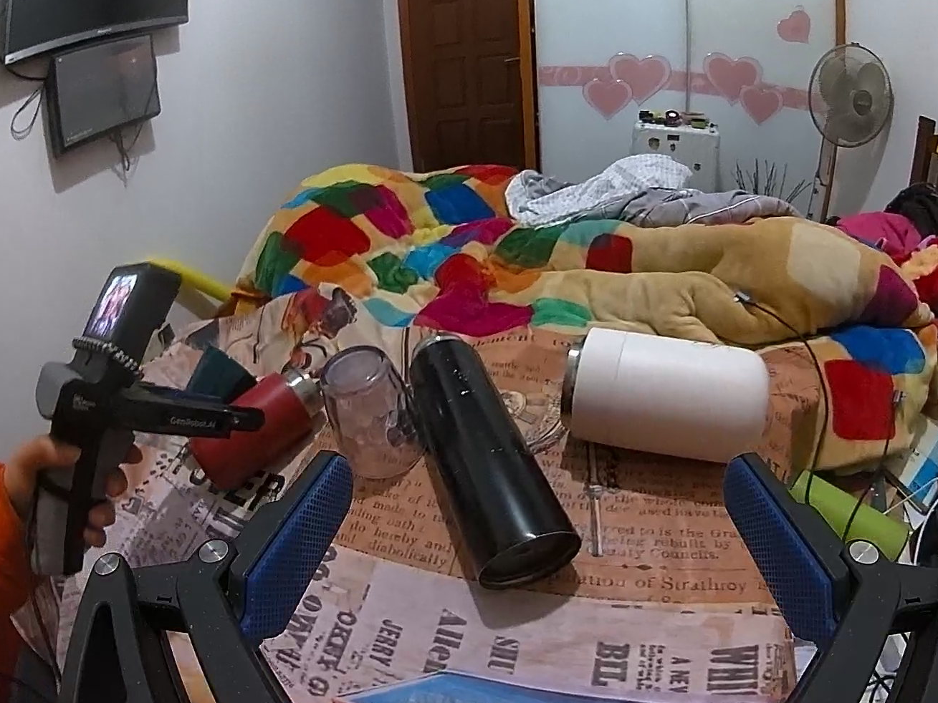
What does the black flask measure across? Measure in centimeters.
5.7

